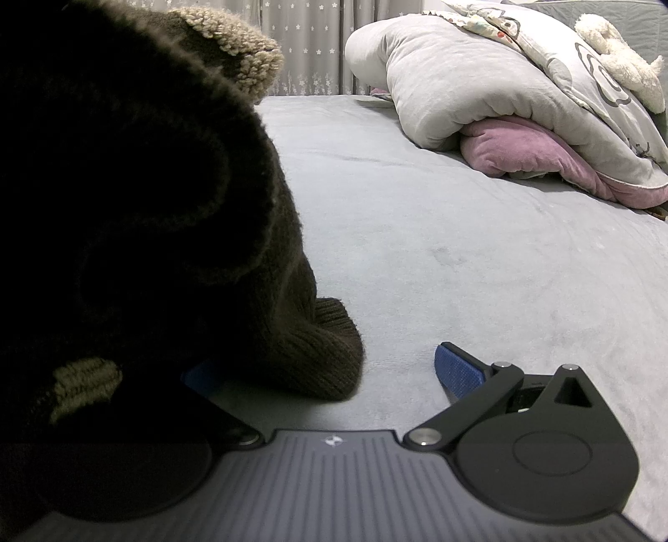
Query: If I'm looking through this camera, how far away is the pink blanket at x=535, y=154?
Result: 33.9 cm.
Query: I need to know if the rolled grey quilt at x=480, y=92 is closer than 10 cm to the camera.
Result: No.
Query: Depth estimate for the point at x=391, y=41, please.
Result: 54.6 cm.
